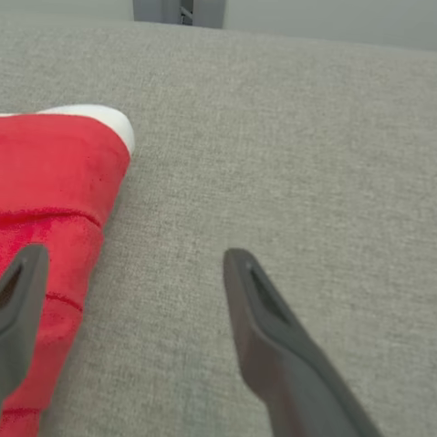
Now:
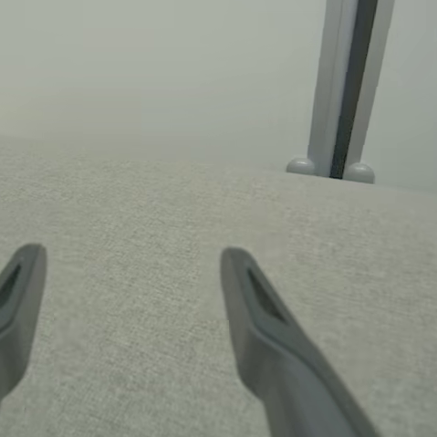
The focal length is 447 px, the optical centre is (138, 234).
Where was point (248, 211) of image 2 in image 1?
[9, 93]
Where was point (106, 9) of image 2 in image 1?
out of view
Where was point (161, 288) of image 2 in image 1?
out of view
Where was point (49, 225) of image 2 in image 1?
out of view
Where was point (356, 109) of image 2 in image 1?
out of view
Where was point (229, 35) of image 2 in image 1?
out of view
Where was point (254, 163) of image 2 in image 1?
out of view
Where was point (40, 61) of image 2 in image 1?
out of view
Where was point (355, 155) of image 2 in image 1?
out of view
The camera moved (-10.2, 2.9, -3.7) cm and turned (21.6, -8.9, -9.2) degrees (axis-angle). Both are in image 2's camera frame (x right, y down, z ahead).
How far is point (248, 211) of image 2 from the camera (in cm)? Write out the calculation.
Match in image 1: (9, 93)
Lens distortion: small
With the camera's turn undone = (9, 93) rotated by (-21.6, 8.9, 9.2) degrees = (96, 255)
Shift in x = 96 − 248 = -152 px
Pixels from centre = 96 − 138 = -42 px
Depth = (focal length × move right − pixels from centre × move ahead) ÷ shift = (447 × (-10.2) − (-42) × (-3.7)) ÷ (-152) = (-4559.4 − 155.4) ÷ (-152) = -4714.8 ÷ (-152) = 31.0 cm
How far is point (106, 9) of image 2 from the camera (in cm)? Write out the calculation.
Match in image 1: out of view, so can't triangulate
Depth by eye ≈ 64.7 cm
